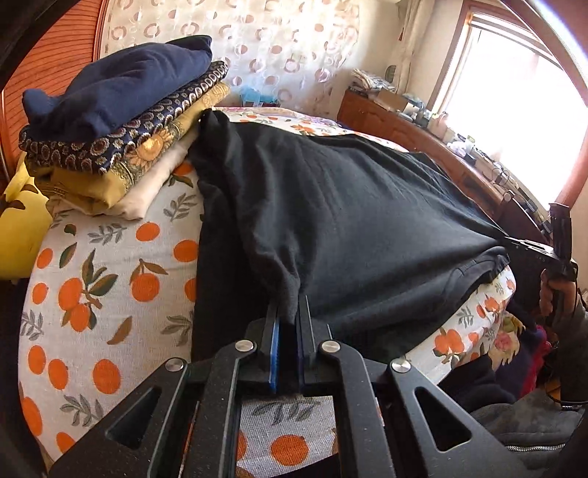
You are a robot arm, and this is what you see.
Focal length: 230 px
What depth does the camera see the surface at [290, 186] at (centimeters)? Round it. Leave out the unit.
19

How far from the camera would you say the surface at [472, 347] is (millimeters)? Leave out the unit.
148

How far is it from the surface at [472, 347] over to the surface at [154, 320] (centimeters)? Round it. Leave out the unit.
26

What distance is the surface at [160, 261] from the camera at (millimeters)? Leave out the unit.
136

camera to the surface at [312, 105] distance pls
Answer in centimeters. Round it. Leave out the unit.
182

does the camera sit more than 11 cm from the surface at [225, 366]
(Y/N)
N

